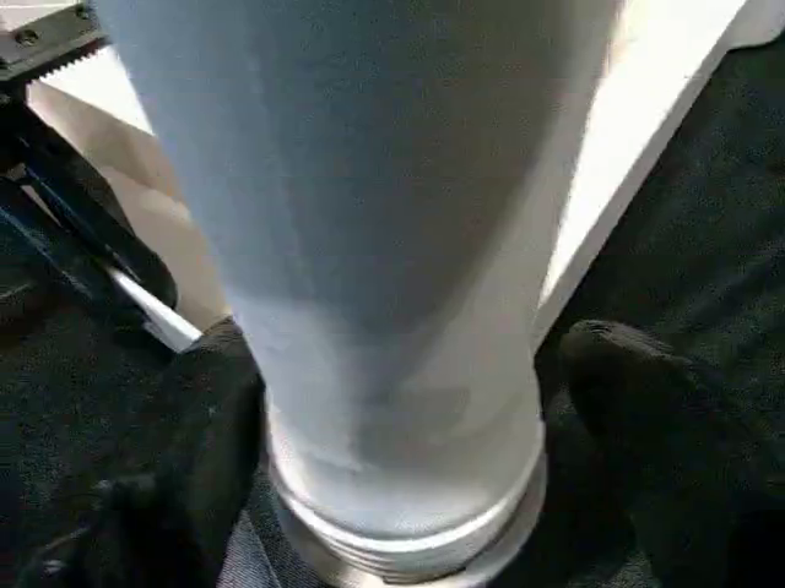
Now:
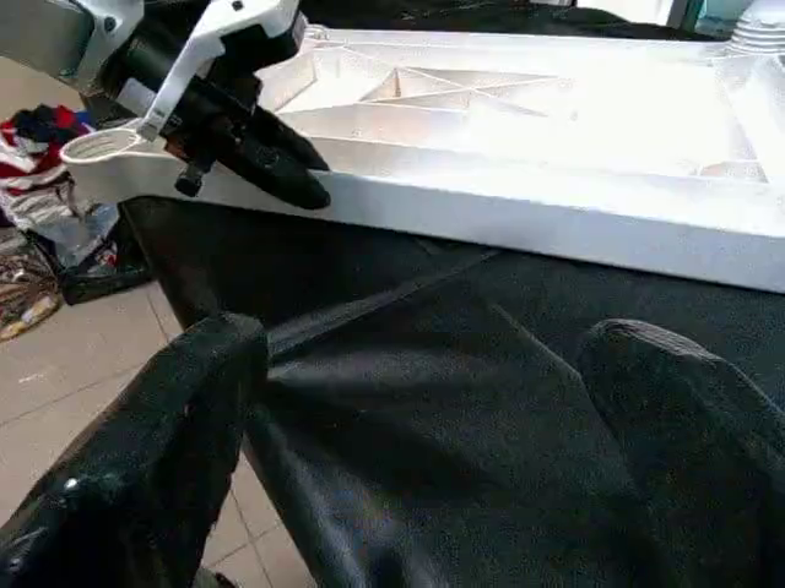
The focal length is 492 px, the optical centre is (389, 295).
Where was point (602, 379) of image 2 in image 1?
on the gripper
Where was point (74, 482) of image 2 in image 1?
on the gripper
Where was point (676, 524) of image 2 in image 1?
on the gripper
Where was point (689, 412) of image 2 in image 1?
on the gripper
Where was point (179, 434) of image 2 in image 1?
on the gripper
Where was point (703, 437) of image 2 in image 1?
on the gripper
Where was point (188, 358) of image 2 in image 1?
on the gripper
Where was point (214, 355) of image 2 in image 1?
on the gripper
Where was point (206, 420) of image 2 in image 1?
on the gripper
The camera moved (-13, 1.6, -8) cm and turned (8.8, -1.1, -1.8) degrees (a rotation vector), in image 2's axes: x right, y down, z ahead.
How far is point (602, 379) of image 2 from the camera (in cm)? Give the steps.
Same point in image 1: it moves with the camera, so can't triangulate
Depth by eye ≈ 9.3 cm
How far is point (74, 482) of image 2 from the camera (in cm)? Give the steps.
Same point in image 1: it moves with the camera, so can't triangulate
Depth by eye ≈ 5.5 cm
